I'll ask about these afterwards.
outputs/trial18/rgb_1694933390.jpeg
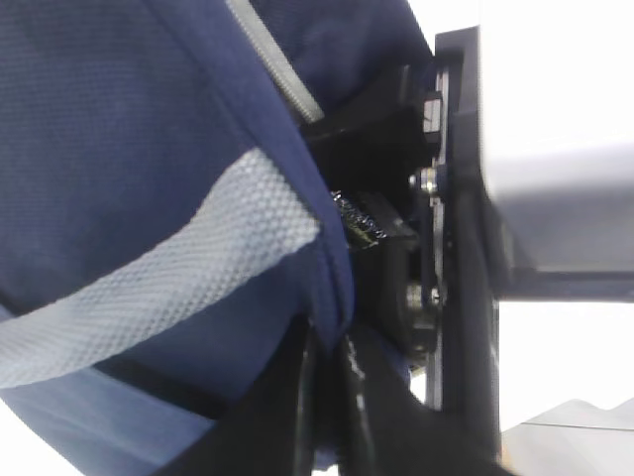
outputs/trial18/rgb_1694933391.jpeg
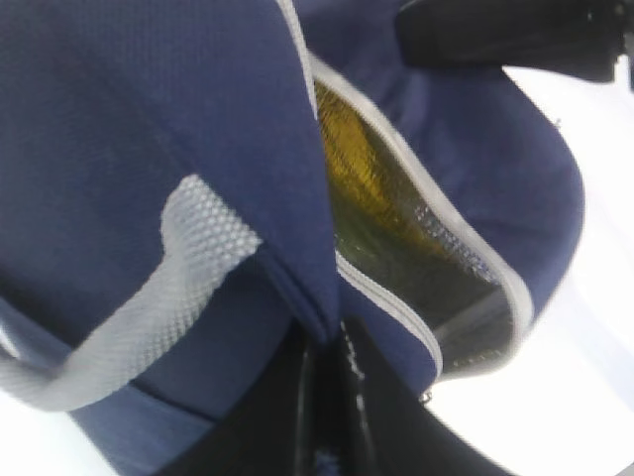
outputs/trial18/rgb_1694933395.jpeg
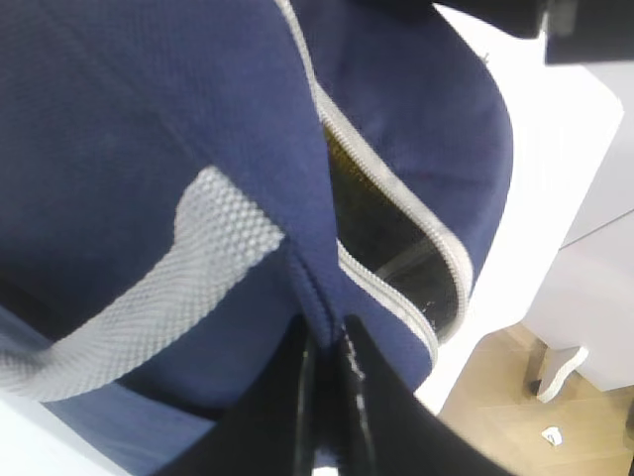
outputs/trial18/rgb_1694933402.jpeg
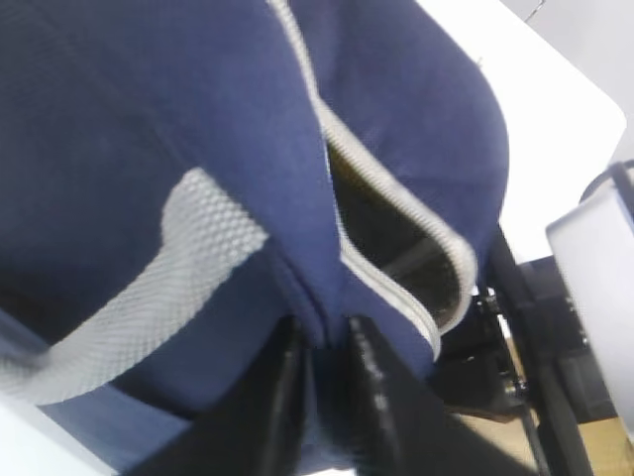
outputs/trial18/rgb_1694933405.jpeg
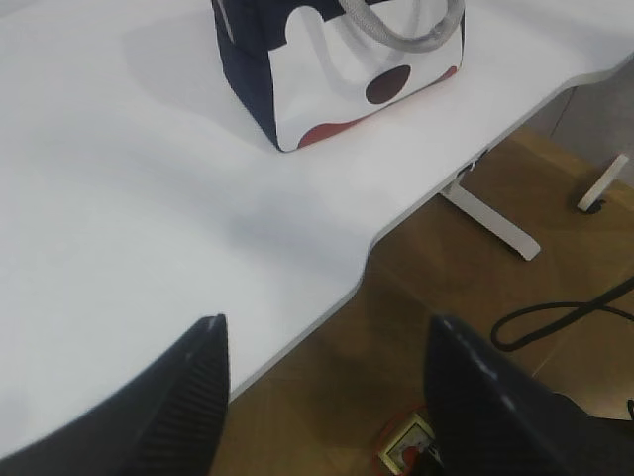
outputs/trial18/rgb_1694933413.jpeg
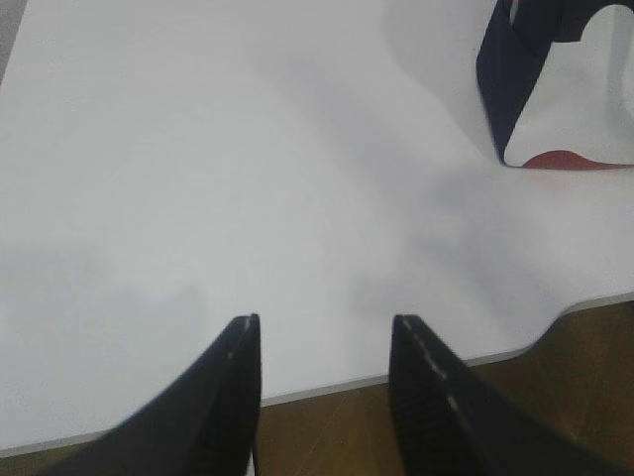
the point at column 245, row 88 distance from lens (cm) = 39.3
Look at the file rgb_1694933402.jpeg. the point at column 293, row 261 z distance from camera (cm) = 9.6
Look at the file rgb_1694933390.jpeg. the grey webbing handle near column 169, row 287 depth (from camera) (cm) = 9.8
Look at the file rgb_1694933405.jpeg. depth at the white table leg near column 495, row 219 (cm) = 109.4
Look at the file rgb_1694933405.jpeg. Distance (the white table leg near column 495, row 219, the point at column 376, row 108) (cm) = 76.6
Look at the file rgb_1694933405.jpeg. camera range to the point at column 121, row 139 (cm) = 40.6
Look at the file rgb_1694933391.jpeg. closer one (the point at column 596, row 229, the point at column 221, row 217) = point at column 221, row 217
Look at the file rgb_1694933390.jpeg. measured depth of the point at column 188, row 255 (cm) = 9.8
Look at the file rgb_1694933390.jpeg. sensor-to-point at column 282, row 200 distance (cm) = 9.1
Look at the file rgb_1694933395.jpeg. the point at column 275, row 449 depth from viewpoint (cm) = 6.6
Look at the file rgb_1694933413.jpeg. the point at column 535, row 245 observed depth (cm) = 30.9
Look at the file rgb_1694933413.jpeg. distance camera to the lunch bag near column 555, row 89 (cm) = 29.5
